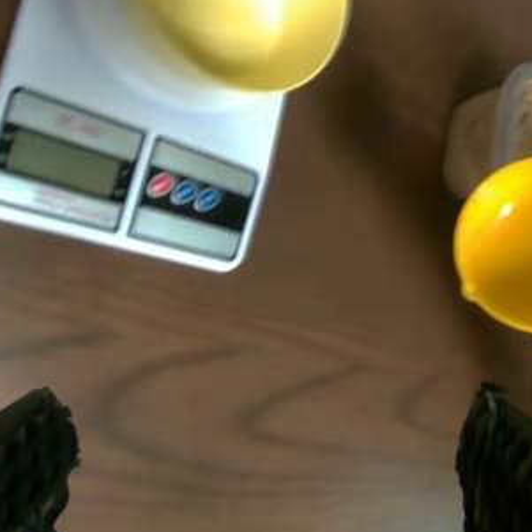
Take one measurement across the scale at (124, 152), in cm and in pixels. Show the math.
Actual size ≈ 15.1 cm
Edge pixels: (8, 49), (278, 124)
Apparent size = √((278 - 8)² + (124 - 49)²) = 280 px
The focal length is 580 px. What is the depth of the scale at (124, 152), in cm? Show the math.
Distance = focal length × actual size / apparent size = 580 × 15.1 / 280 = 31.3 cm
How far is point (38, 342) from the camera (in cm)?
29.2
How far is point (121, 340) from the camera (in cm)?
31.7
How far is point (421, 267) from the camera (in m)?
0.453
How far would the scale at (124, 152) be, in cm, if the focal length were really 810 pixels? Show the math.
Distance = focal length × actual size / apparent size = 810 × 15.1 / 280 = 43.7 cm
